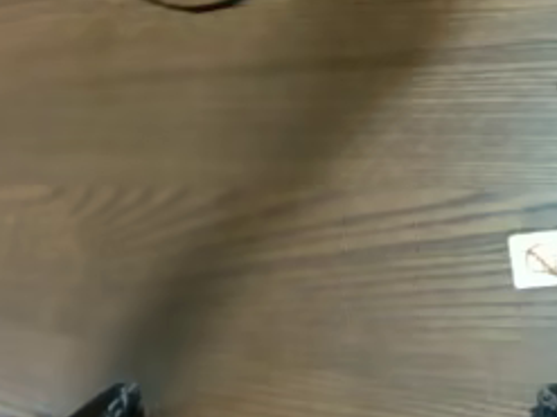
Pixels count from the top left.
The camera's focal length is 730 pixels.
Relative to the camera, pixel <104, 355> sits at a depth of 59.7 centimeters.
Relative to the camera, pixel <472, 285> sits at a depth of 44.3 centimeters.
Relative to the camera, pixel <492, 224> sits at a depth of 43.6 centimeters.
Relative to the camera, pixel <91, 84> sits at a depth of 61.6 centimeters.
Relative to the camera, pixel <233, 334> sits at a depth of 53.4 centimeters.
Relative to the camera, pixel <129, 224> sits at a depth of 58.9 centimeters.
